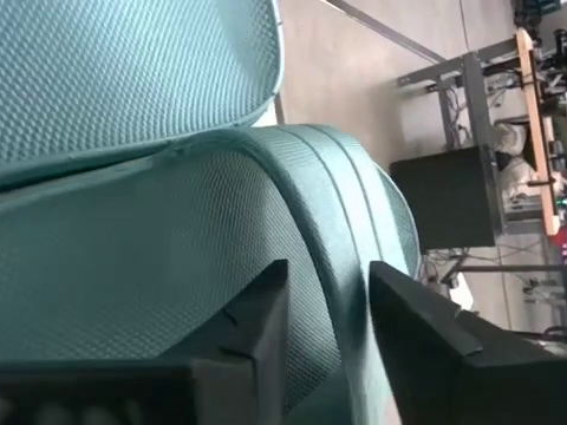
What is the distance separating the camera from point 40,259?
0.096m

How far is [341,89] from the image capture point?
214.7cm

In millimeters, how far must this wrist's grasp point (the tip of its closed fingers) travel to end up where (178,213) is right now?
52

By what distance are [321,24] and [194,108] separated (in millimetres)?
2206

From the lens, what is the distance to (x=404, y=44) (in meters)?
2.846

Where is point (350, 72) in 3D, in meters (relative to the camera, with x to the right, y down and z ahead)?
(0.393, -0.821, 2.231)

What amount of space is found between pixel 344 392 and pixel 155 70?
0.105 m

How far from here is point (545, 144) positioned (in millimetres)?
2314

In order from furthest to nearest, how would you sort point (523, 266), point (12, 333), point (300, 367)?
point (523, 266)
point (300, 367)
point (12, 333)

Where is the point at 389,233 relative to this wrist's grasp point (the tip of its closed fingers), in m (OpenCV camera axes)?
(0.018, -0.011, 0.013)

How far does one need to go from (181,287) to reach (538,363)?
9.9 cm

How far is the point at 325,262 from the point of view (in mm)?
92

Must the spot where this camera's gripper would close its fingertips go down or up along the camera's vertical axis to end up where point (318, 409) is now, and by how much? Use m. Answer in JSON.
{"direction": "down", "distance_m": 0.040}

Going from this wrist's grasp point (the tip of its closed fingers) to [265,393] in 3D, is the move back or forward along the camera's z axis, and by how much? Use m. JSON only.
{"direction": "back", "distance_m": 0.039}

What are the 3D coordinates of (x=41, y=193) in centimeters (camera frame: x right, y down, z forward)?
(-5.7, -0.5, 9.4)

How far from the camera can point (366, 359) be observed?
0.099 metres

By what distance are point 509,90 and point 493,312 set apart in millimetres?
1846

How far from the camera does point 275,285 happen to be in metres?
0.088

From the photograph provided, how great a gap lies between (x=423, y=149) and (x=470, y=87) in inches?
21.41

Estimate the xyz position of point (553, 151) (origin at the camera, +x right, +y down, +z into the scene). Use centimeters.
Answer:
(179.2, -40.4, 244.7)

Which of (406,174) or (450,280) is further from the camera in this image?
(450,280)

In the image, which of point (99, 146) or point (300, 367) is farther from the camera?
point (300, 367)

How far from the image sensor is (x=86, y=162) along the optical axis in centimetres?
9.5

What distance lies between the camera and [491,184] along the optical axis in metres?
2.260

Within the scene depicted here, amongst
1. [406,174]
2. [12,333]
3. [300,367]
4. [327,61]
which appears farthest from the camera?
[406,174]

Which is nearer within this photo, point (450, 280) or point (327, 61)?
point (327, 61)
